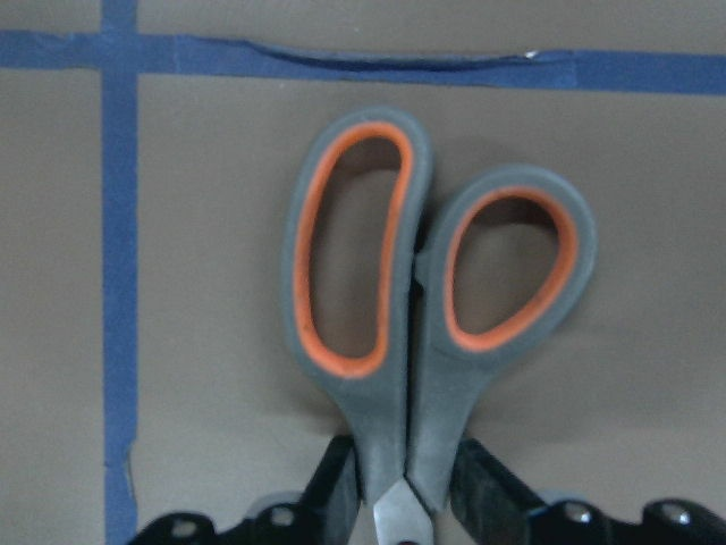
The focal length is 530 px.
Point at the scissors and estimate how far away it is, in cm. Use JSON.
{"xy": [406, 442], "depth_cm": 14.1}
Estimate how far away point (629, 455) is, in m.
0.14
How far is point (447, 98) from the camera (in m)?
0.14
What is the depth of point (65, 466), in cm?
15.4
